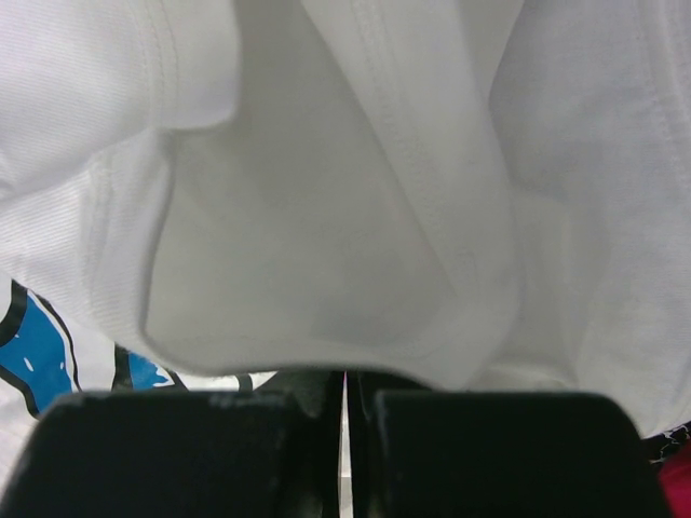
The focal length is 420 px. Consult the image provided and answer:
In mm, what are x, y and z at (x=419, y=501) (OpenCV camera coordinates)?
(5, 17, 29)

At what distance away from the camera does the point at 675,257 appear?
0.114m

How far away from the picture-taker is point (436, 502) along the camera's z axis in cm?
2.9

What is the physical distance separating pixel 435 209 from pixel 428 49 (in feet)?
0.135

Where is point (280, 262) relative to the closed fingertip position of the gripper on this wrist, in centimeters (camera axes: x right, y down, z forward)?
(-1.9, -2.0, -2.4)

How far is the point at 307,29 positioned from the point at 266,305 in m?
0.073

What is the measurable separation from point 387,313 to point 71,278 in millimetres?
97

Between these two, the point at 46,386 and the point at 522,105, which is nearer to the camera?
the point at 522,105

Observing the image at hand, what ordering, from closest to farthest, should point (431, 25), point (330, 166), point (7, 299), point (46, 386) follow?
point (431, 25) → point (330, 166) → point (7, 299) → point (46, 386)

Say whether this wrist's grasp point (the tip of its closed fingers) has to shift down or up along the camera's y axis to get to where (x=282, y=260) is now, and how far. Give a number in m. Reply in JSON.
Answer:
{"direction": "up", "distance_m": 0.020}

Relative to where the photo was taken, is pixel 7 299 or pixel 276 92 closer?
pixel 276 92

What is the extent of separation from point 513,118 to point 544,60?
1.4cm

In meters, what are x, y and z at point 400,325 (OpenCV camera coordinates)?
(0.015, 0.018, 0.126)

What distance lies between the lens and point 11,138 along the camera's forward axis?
115 millimetres

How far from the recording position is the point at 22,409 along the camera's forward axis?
20.4 cm

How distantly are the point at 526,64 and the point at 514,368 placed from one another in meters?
0.089

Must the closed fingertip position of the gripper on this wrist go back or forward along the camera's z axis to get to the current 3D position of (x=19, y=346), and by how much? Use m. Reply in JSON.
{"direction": "forward", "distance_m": 0.031}

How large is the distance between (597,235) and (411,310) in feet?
0.186

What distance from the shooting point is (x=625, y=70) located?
3.86 inches

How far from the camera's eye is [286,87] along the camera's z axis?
0.347 feet

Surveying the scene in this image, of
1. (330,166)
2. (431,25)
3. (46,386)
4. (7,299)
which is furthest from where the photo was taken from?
(46,386)

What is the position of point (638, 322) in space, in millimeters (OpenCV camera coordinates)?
(85, 17, 123)

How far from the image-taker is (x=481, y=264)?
124 millimetres

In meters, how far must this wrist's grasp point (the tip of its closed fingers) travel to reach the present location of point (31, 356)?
0.143

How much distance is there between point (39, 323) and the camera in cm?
17.3

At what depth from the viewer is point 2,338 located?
17.8cm

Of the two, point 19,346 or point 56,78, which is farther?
point 19,346
